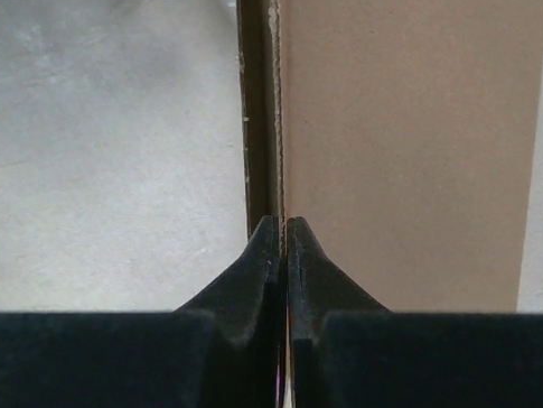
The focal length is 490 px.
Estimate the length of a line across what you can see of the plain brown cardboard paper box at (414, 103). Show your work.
Physical span ≈ 13.0 cm
Edge pixels: (246, 101), (536, 105)
Span in pixels = sqrt((536 - 246)^2 + (105 - 101)^2) = 290 px
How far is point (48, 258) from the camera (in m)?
0.233
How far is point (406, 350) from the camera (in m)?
0.033
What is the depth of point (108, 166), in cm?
22.2
